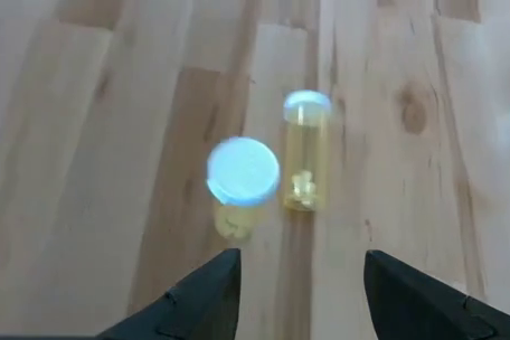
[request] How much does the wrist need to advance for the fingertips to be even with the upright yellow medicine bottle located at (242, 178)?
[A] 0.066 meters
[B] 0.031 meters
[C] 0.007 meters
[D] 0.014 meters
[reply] [B]
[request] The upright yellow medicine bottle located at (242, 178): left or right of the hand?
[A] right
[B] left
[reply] [B]
